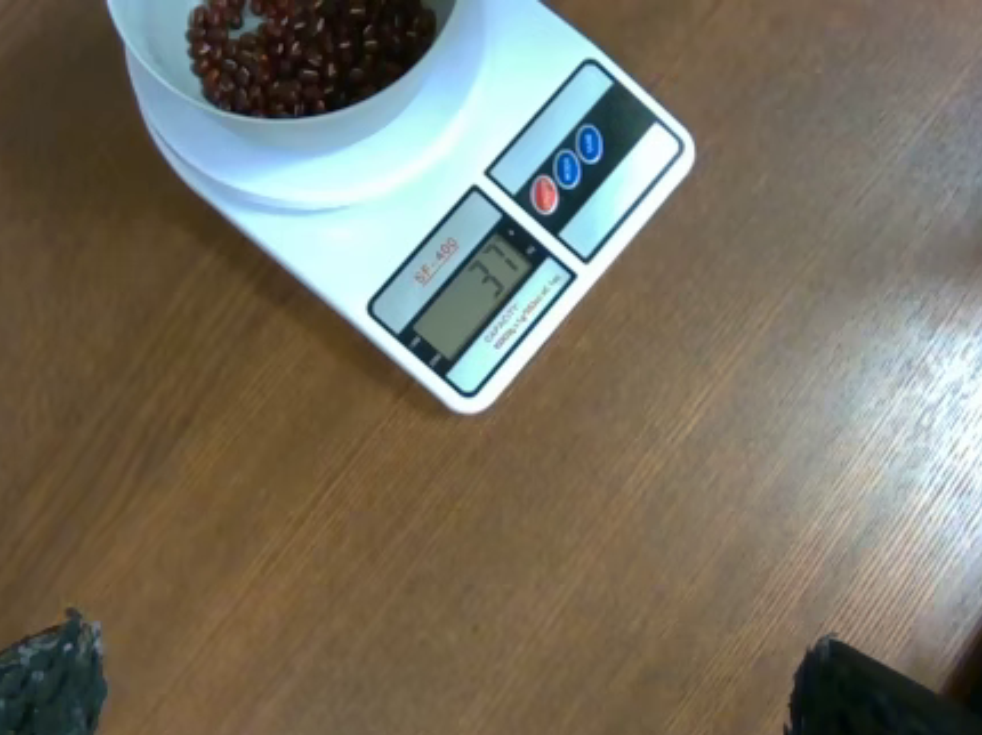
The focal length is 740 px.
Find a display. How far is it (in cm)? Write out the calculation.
Position in the image: (483, 286)
Edge pixels: (432, 343), (515, 249)
Apparent span = sqrt((515 - 432)^2 + (343 - 249)^2) = 125 px
Physical span ≈ 5.1 cm
Depth = focal length * physical span / apparent span = 740 * 5.1 / 125 = 30.2 cm
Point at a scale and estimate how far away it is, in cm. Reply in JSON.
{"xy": [451, 227], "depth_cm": 29.6}
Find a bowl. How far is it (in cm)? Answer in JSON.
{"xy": [300, 138], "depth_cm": 24.9}
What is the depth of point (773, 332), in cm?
31.6
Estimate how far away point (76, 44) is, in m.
0.327
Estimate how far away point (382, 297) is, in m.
0.292
